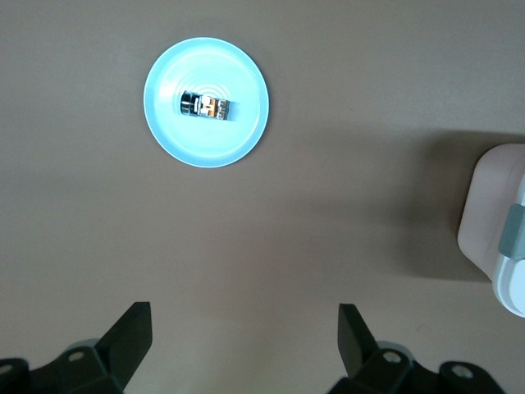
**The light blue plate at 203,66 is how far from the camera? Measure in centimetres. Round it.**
47 centimetres

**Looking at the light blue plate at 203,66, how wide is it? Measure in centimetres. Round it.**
18 centimetres

